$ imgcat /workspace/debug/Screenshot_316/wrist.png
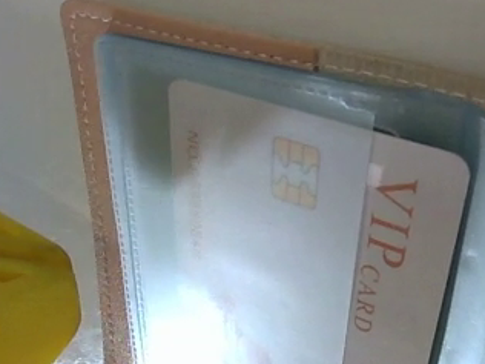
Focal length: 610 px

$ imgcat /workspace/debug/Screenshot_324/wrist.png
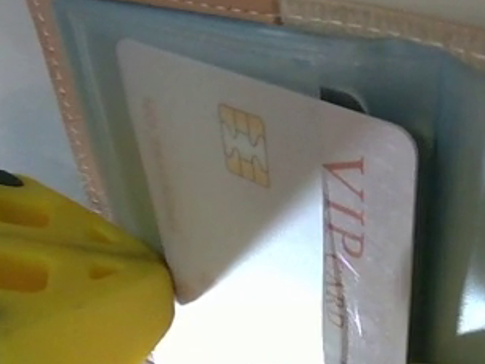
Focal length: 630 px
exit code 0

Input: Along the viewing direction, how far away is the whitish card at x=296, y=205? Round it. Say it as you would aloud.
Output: Nine centimetres.
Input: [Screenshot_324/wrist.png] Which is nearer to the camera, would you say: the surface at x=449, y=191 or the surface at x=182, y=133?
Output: The surface at x=449, y=191.
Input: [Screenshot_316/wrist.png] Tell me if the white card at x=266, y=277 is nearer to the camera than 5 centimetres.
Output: No.
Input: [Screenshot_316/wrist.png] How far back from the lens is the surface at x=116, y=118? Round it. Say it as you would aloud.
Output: Twelve centimetres.
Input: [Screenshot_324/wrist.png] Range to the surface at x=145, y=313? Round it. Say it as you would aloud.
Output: Twelve centimetres.
